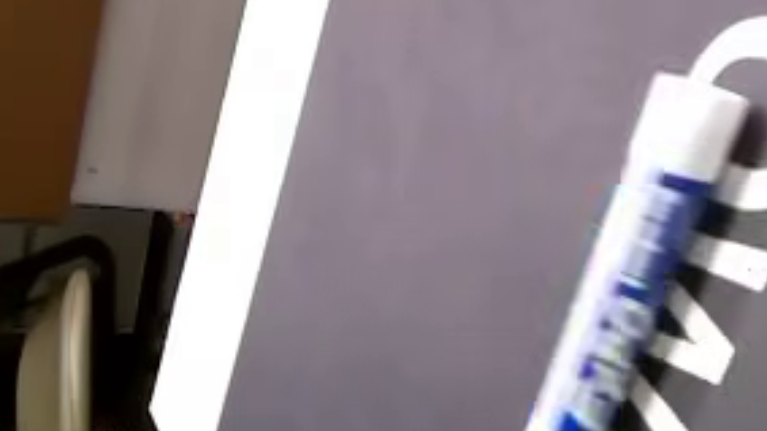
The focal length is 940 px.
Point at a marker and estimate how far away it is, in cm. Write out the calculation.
Pixel: (684, 134)
Edges: (571, 312), (649, 343)
Span in the image = sqrt((649 - 571)**2 + (343 - 312)**2) = 84 px
Actual span ~ 1.8 cm
Distance = focal length * actual span / span in the image = 940 * 1.8 / 84 = 20.1 cm
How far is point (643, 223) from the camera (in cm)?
19.6
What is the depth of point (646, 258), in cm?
19.7
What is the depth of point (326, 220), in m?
0.345
